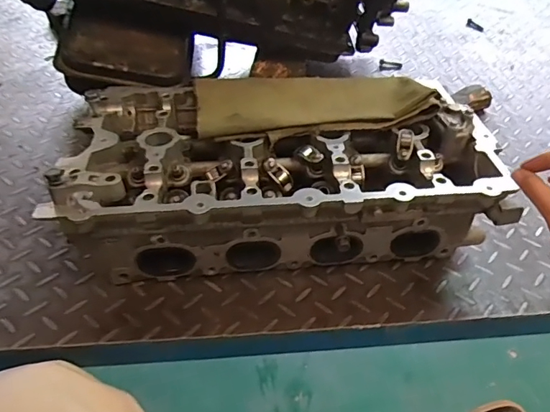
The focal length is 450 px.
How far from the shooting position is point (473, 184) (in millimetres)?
431

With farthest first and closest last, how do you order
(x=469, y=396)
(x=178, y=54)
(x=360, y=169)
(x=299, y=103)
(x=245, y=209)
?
(x=469, y=396) → (x=178, y=54) → (x=299, y=103) → (x=360, y=169) → (x=245, y=209)

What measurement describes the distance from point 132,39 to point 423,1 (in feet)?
2.68

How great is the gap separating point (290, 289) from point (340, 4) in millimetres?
514

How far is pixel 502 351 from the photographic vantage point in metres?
1.11

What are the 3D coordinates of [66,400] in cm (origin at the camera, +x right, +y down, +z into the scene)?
(-17.4, 16.3, 39.5)

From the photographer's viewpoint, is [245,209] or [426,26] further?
[426,26]

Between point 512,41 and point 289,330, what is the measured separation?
0.91 meters

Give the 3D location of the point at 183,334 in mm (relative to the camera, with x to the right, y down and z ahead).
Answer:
(-90, 128, 457)

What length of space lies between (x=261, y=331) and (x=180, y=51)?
51.8 cm

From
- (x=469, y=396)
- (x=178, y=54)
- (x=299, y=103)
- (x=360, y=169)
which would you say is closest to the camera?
(x=360, y=169)

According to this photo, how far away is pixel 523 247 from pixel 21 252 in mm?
601

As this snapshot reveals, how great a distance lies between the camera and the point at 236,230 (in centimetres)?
46.0

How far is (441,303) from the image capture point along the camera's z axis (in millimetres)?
491

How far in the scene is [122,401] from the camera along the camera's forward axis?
0.44 m

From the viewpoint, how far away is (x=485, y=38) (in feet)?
3.34

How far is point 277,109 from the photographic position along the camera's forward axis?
0.51 metres

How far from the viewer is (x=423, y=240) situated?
506 mm

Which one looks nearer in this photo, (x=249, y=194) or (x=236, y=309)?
(x=249, y=194)

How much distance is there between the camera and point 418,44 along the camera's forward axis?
38.88 inches

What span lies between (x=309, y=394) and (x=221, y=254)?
0.74 m

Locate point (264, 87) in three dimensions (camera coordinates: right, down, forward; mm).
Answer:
(-12, -145, 560)

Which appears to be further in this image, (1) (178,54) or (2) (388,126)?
(1) (178,54)
